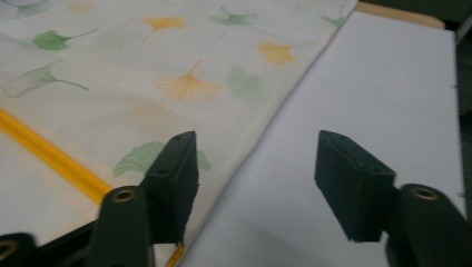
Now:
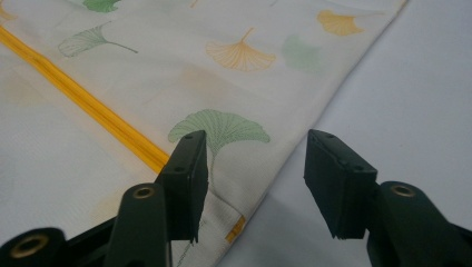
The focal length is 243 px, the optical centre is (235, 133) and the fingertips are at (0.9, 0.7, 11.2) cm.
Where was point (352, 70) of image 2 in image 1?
[289, 95]
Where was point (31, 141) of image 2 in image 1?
out of view
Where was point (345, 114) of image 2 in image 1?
[282, 136]
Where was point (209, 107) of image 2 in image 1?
[155, 139]
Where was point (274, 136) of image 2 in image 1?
[214, 162]
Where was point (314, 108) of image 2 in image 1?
[254, 133]
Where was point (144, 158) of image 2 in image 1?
[90, 194]
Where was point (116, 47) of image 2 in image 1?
[65, 85]
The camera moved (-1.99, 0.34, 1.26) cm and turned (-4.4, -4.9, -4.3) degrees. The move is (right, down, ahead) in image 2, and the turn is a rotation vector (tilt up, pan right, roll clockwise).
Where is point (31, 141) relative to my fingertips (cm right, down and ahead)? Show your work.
Same point in image 1: out of view, so can't triangulate
Depth ~ 16.8 cm
Right of the camera ~ -14.3 cm
Down from the camera ~ 0.6 cm
Offset = (right, down, depth) - fingertips = (-14.3, 0.6, 16.8) - (0.9, 0.7, 11.2) = (-15.2, -0.1, 5.6) cm
If I closed now, would that point be between the fingertips? no
